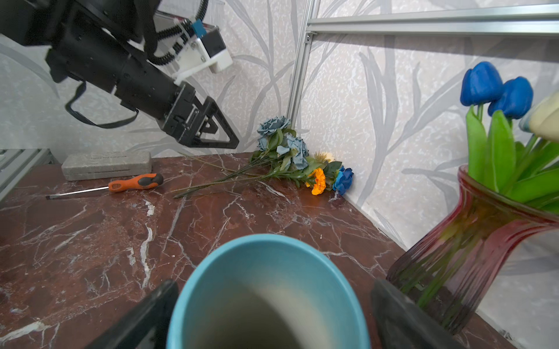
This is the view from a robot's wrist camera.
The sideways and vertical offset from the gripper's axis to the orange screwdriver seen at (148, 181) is 27.2 cm left and 11.9 cm down.
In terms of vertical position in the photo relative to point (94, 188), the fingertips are further down.
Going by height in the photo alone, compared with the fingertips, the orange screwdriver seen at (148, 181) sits higher.
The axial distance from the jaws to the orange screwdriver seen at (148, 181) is 32.9 cm.
